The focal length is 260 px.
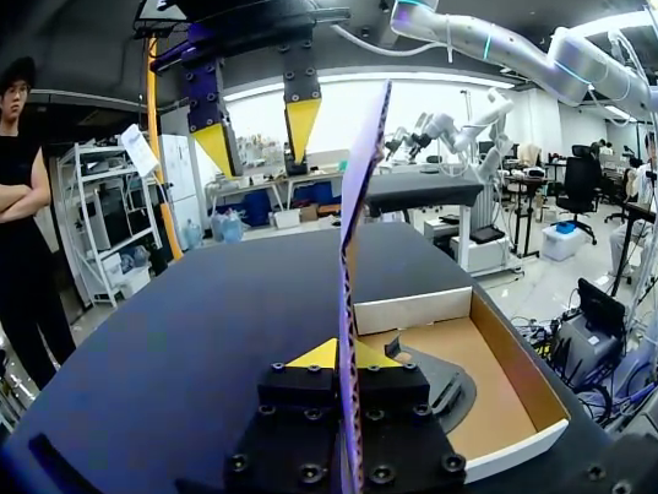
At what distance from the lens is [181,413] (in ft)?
0.600

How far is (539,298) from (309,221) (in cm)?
356.9

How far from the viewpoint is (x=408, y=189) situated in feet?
4.273

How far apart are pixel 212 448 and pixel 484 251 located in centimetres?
185.5

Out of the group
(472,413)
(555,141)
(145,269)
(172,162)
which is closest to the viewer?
(472,413)

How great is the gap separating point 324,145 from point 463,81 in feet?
10.804

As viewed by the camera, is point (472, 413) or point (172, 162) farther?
point (172, 162)

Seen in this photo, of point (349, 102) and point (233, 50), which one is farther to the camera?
point (349, 102)

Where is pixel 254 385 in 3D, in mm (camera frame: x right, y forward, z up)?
(-75, 222, -136)

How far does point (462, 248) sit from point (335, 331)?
145.1 centimetres

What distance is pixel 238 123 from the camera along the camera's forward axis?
4.496 metres

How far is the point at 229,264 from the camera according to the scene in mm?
571

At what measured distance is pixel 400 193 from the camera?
128.8cm

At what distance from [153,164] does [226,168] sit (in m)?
0.943

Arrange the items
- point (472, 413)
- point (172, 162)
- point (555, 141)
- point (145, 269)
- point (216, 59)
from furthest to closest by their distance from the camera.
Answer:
point (555, 141)
point (172, 162)
point (145, 269)
point (472, 413)
point (216, 59)

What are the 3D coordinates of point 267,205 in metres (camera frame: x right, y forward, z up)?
(-1.091, 4.472, 0.738)

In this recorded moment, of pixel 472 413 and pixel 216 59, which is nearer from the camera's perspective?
pixel 216 59

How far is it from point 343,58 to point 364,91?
776 mm

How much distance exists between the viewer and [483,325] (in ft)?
0.739

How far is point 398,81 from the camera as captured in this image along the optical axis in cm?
413.3

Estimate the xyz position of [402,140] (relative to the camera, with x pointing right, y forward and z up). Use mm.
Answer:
(617, 2017, 915)

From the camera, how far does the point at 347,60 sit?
380.5 cm

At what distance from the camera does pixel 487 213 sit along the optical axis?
174.4 centimetres
